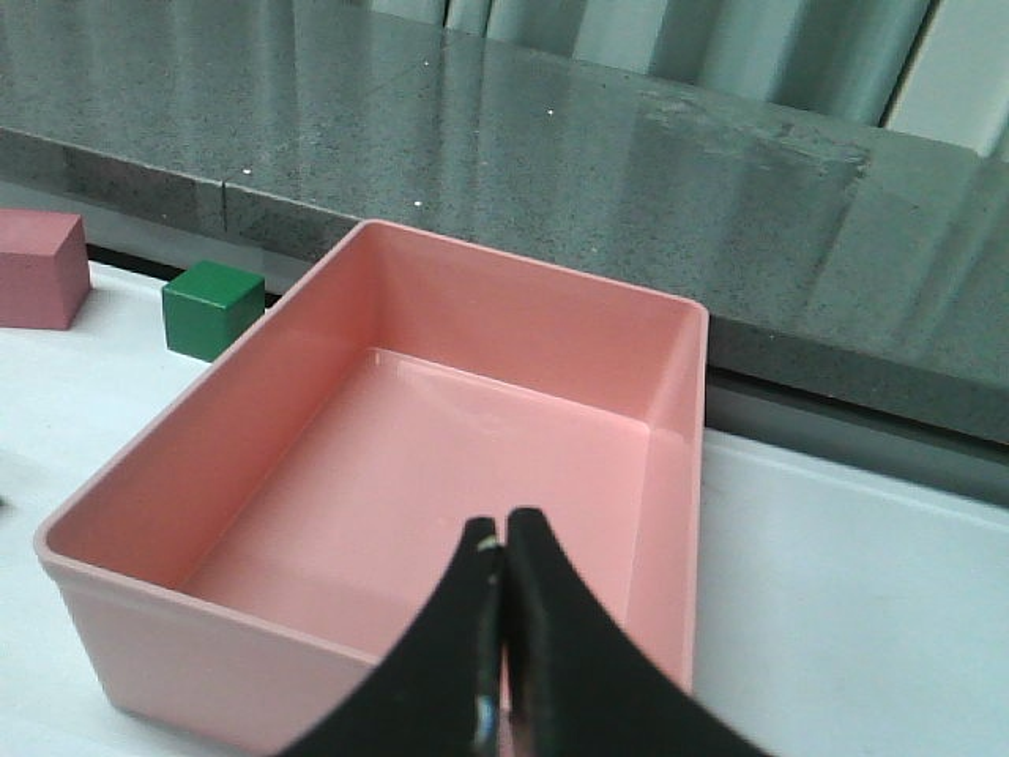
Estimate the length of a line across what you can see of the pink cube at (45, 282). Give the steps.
Real span ≈ 8.1 cm
Edges: (45, 212), (45, 327)
Apparent span = 327 - 212 = 115 px
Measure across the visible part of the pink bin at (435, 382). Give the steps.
Real span ≈ 25.2 cm
Edges: (94, 476), (698, 503)
Apparent span = √((698 - 94)² + (503 - 476)²) = 605 px
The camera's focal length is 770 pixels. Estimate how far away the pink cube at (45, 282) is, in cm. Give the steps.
Distance from the camera = focal length · real span / apparent span = 770 · 8.1 / 115 = 54.2 cm
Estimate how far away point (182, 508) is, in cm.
36.4
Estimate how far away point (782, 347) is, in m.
0.52
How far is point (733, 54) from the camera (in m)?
1.05
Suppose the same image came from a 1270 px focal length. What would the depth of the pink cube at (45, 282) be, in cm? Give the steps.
Distance from the camera = focal length · real span / apparent span = 1270 · 8.1 / 115 = 89.5 cm
